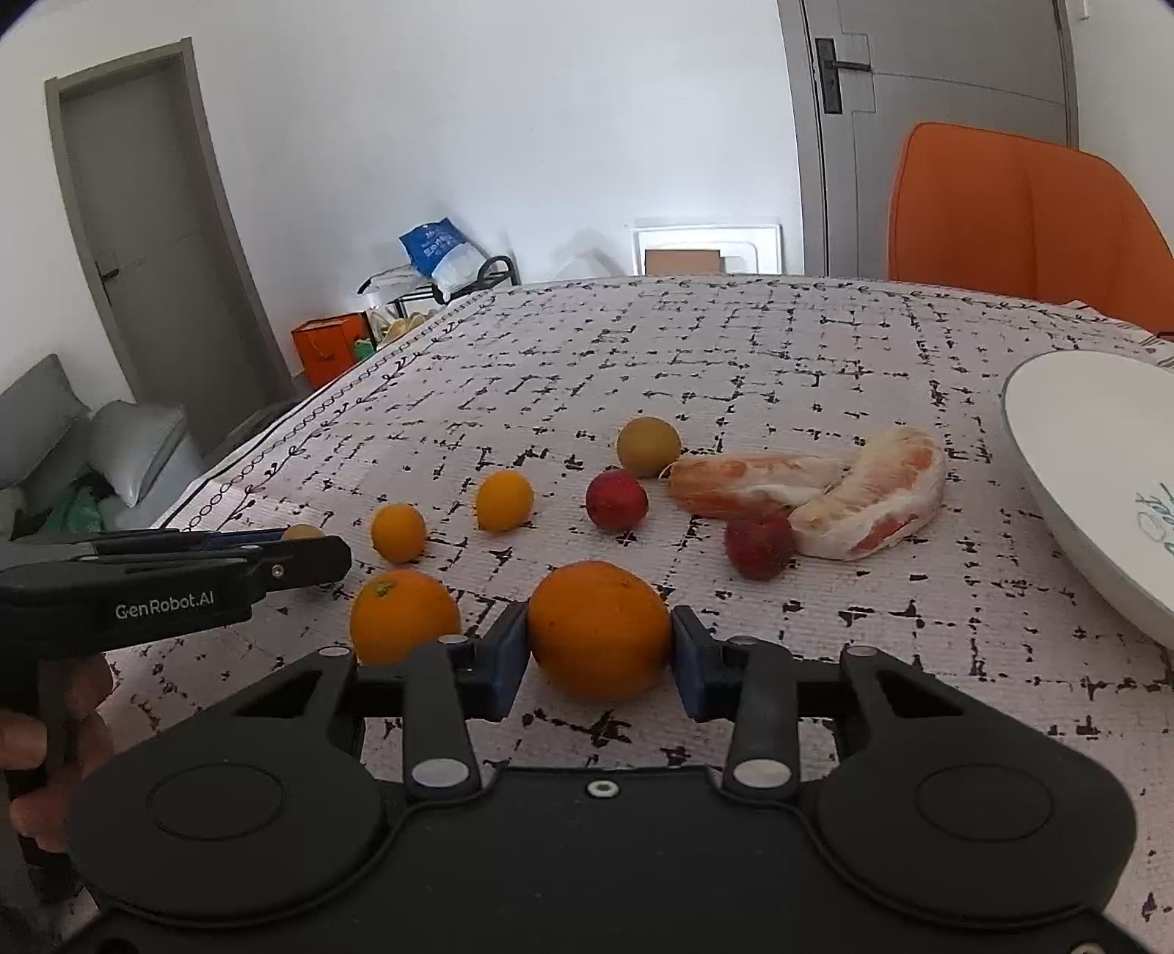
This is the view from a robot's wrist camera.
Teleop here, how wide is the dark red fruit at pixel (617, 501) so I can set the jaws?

0.024 m

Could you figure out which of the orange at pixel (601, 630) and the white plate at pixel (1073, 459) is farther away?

the white plate

